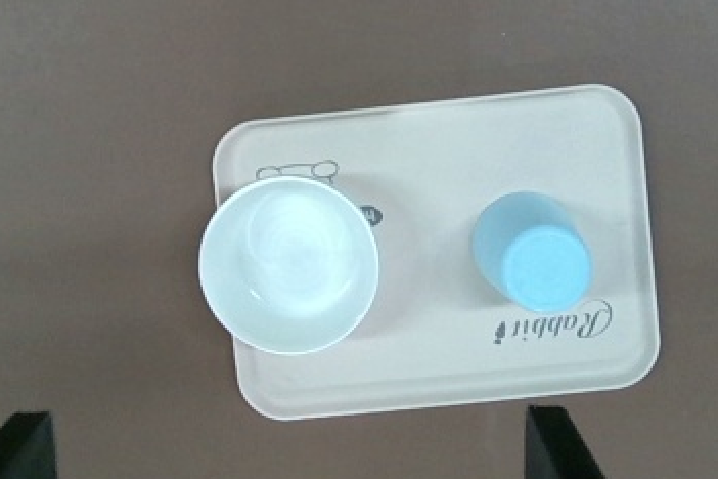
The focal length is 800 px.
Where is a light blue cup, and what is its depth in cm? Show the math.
Position in the image: (530, 252)
Edges: (487, 278), (575, 230)
Size in pixels = sqrt((575 - 487)^2 + (278 - 230)^2) = 100 px
Physical size ≈ 6.5 cm
Depth = focal length * physical size / size in pixels = 800 * 6.5 / 100 = 52.0 cm
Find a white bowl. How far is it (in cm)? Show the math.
Position in the image: (289, 252)
Edges: (199, 265), (377, 265)
Size in pixels = 377 - 199 = 178 px
Physical size ≈ 11.8 cm
Depth = focal length * physical size / size in pixels = 800 * 11.8 / 178 = 53.0 cm
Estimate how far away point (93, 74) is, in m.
0.575
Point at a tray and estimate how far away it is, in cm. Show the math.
Position in the image: (440, 340)
Edges: (422, 105), (453, 404)
Size in pixels = sqrt((453 - 422)^2 + (404 - 105)^2) = 301 px
Physical size ≈ 21.8 cm
Depth = focal length * physical size / size in pixels = 800 * 21.8 / 301 = 57.9 cm
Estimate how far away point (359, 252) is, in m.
0.541
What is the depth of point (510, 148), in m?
0.566
